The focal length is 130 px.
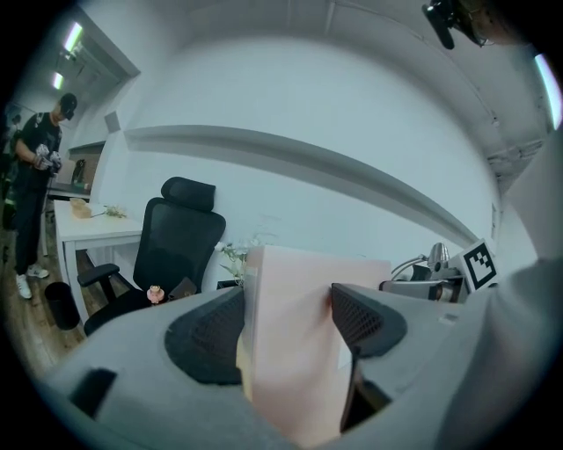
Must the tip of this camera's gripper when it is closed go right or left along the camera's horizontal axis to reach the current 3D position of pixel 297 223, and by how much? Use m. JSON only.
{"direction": "right", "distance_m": 0.070}

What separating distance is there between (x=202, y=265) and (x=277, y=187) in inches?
24.32

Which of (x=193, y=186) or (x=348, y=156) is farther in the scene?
(x=193, y=186)

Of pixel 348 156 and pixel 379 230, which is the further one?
pixel 379 230

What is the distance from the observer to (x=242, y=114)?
615 mm

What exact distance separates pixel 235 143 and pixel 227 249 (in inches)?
27.54

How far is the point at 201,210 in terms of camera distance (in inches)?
27.37

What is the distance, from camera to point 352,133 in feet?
2.03

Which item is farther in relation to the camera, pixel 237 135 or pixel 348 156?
pixel 237 135

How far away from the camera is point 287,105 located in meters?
0.62

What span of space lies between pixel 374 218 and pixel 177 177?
4.225 feet

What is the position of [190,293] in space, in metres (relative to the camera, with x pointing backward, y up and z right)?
(-0.541, -0.353, -0.474)

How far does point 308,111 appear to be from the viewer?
61.7 centimetres

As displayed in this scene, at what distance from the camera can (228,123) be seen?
61.5 centimetres

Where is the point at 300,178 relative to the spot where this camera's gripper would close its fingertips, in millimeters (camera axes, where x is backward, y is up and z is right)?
(-669, 323, 87)

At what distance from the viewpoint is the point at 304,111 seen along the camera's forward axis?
617 mm

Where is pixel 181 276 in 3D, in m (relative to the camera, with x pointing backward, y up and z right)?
(-0.581, -0.287, -0.553)

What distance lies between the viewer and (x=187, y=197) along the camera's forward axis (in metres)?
0.67

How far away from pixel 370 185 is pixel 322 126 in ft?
1.59

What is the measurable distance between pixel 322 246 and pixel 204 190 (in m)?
0.78

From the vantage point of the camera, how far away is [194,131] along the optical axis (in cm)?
68.2

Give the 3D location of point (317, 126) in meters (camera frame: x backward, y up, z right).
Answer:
(-0.619, 0.530, 0.176)

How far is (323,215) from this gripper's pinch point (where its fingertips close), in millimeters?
715

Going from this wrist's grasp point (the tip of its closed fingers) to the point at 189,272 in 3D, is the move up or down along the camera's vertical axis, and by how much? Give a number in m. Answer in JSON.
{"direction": "down", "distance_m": 0.210}

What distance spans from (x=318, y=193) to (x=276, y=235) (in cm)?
36.0
